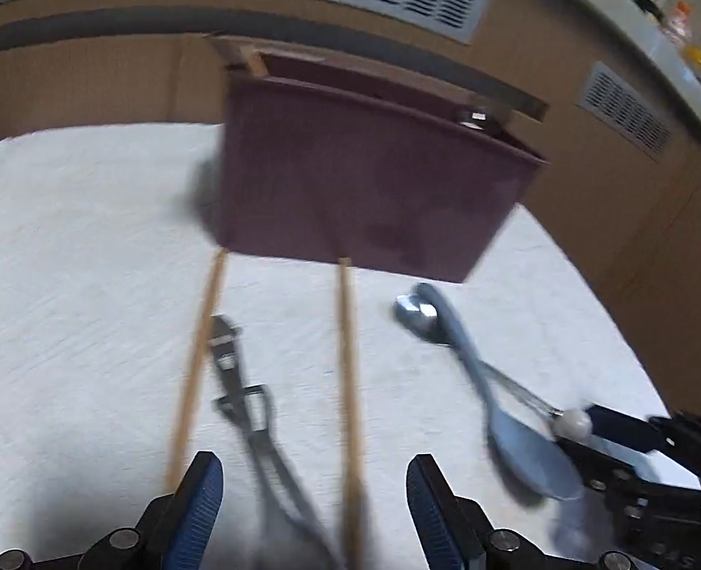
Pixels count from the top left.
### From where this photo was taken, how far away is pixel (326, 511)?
0.135 metres

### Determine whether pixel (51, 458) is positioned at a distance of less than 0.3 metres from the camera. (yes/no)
Yes

